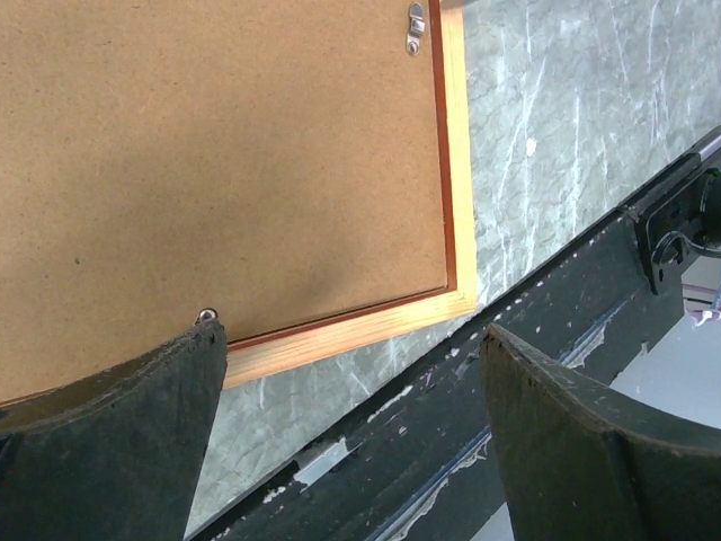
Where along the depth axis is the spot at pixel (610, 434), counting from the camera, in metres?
0.068 metres from the camera.

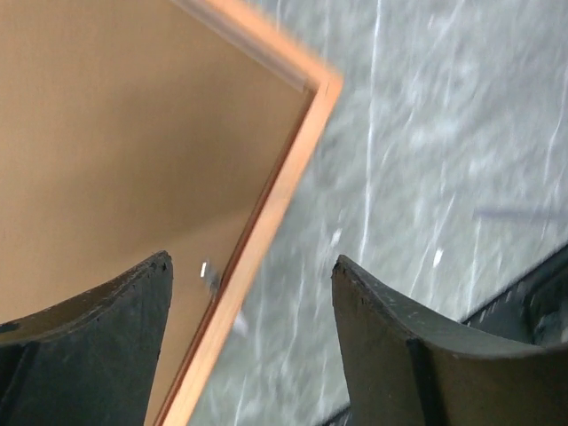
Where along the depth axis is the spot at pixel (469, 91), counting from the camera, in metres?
0.313 metres from the camera.

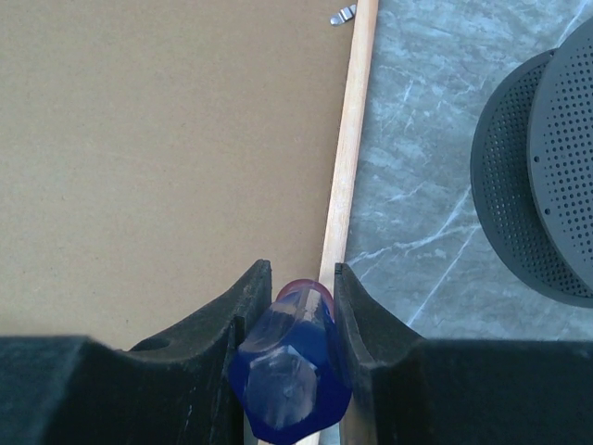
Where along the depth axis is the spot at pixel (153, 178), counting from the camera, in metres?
0.256 metres from the camera.

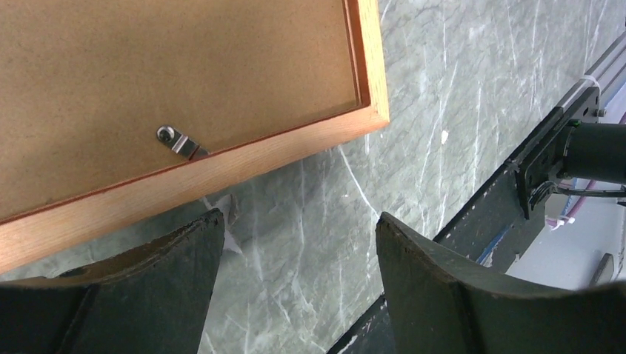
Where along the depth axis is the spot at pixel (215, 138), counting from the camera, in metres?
0.133 metres from the camera.

